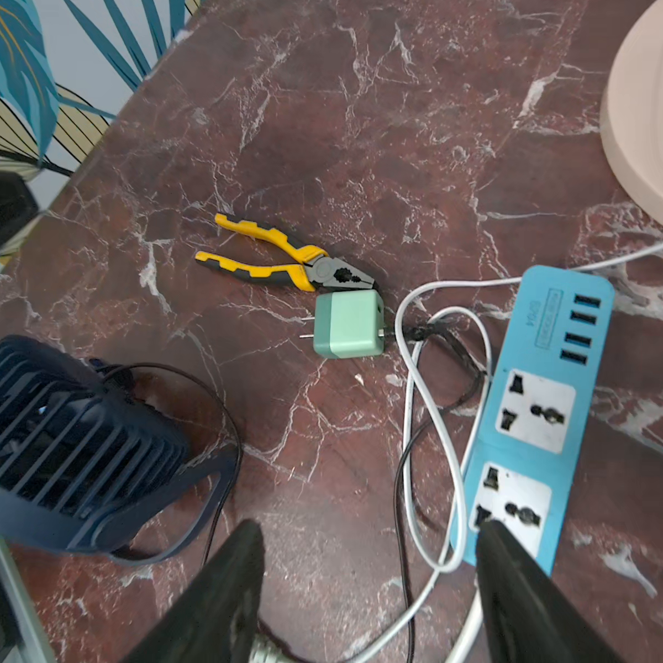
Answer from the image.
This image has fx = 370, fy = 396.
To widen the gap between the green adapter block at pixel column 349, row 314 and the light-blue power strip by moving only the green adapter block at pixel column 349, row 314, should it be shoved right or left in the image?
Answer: Left
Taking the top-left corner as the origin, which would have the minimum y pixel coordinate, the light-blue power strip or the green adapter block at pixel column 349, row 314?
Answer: The green adapter block
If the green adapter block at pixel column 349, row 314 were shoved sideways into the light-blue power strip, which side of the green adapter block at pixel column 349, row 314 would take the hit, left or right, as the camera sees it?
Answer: Right
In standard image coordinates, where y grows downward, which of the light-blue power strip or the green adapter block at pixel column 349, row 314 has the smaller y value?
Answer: The green adapter block
